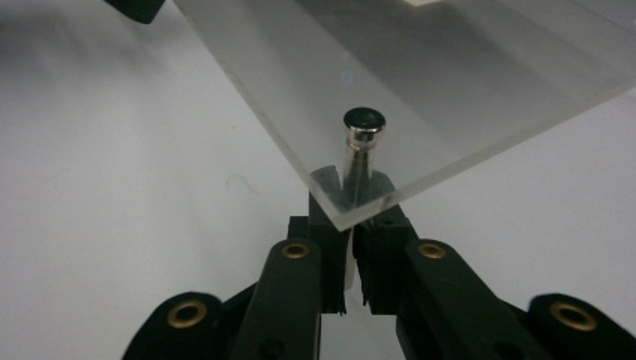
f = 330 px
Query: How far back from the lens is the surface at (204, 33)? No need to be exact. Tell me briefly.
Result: The surface at (204, 33) sits about 20 cm away.
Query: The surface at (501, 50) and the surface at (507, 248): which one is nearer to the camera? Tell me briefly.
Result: The surface at (507, 248) is the nearer one.
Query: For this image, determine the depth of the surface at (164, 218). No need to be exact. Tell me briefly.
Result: I'd say 13 cm.
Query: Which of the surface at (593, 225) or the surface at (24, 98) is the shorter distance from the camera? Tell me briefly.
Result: Closer: the surface at (593, 225)
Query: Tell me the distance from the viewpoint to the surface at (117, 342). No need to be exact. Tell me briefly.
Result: 11 cm, roughly.
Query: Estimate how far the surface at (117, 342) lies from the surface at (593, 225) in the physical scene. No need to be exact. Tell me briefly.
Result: Just about 19 cm.
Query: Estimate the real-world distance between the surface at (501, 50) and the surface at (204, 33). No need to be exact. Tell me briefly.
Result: Just about 18 cm.
